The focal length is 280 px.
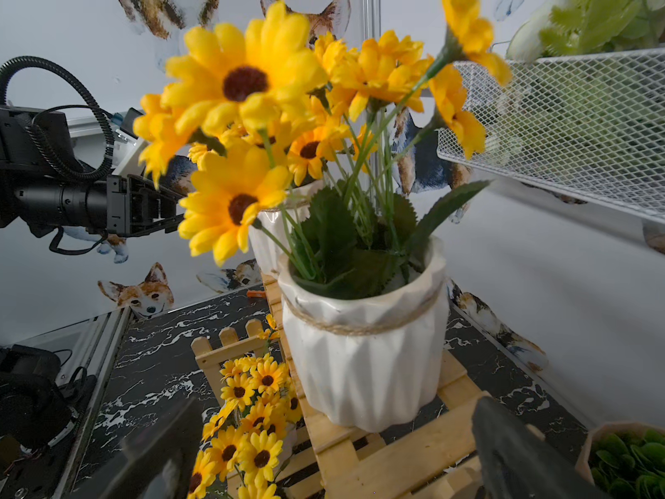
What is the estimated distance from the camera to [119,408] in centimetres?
49.6

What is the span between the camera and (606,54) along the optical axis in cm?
20.7

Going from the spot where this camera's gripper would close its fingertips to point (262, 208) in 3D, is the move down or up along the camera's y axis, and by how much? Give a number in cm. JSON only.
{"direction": "up", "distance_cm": 6.4}

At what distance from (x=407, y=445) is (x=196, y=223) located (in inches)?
5.45

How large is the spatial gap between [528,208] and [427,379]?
39.9cm

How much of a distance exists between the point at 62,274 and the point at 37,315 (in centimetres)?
11.9

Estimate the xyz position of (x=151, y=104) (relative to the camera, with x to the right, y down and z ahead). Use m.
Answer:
(-0.058, -0.044, 0.091)

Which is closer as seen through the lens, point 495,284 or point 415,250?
point 415,250

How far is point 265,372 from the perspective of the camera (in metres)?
0.303

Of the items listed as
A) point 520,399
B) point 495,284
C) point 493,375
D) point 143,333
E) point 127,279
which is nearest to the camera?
point 520,399

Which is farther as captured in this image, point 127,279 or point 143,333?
point 127,279

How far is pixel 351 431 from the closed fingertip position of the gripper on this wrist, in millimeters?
68

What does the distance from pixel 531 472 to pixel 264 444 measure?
0.727 feet

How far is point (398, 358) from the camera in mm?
121

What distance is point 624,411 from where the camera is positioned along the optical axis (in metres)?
0.362

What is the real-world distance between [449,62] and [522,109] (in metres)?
0.235

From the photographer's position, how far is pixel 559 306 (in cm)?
41.5

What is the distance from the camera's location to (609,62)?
0.208 meters

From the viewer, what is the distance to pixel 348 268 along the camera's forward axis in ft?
0.438

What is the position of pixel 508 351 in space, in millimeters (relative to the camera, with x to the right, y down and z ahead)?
(325, 176, 507)

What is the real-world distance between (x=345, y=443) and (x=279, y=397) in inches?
6.37

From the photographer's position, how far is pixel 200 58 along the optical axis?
0.083 meters

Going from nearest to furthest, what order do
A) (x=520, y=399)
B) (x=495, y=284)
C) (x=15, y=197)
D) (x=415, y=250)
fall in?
(x=415, y=250)
(x=15, y=197)
(x=520, y=399)
(x=495, y=284)

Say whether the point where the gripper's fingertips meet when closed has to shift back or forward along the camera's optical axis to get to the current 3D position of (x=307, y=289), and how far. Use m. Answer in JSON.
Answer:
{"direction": "forward", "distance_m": 0.032}

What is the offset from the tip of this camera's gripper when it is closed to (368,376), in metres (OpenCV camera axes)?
(0.014, 0.002, 0.031)

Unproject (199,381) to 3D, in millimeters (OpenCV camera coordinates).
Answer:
(-248, 230, 525)
